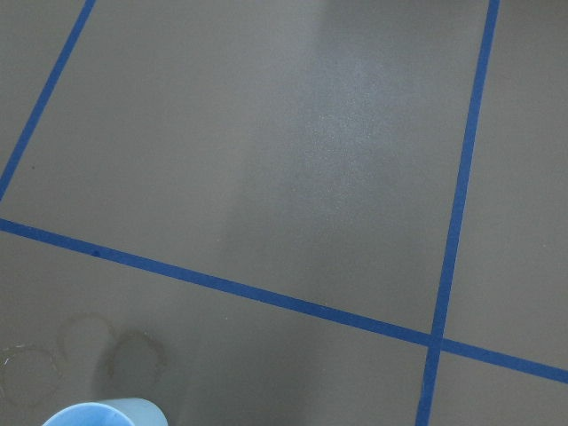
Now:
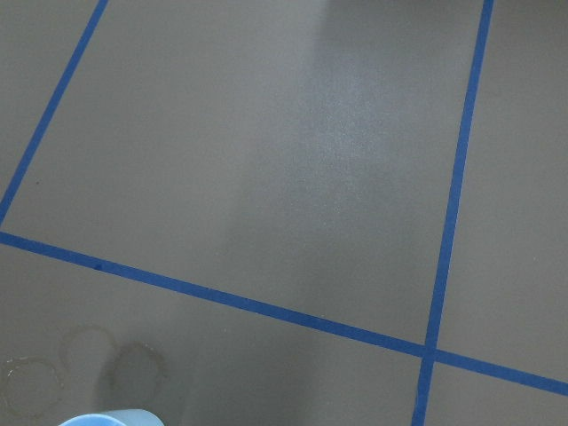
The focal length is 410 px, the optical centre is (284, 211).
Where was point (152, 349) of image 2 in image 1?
[151, 337]
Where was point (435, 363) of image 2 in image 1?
[441, 352]
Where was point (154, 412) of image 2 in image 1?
[154, 401]
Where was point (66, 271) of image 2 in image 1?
[63, 257]
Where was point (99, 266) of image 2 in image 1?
[97, 253]
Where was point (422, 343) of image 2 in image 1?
[429, 331]
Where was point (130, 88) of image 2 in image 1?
[129, 70]
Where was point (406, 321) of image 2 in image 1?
[411, 310]
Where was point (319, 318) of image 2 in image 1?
[322, 306]
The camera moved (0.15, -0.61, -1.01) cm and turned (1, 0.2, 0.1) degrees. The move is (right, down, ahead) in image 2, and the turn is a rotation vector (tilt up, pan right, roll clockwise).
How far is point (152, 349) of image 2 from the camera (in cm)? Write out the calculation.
Match in image 1: (151, 337)
Lens distortion: small
Without the rotation = (151, 337) rotated by (-1, -0.2, -0.1) degrees = (149, 345)
Parallax in y = 345 - 349 = -4 px, too small to triangulate
Depth by eye ≈ 34.3 cm
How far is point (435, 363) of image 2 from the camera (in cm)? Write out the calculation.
Match in image 1: (441, 352)
Lens distortion: small
Without the rotation = (441, 352) rotated by (-1, -0.2, -0.1) degrees = (441, 360)
Parallax in x = 441 - 435 = 6 px, too small to triangulate
Depth by eye ≈ 34.1 cm
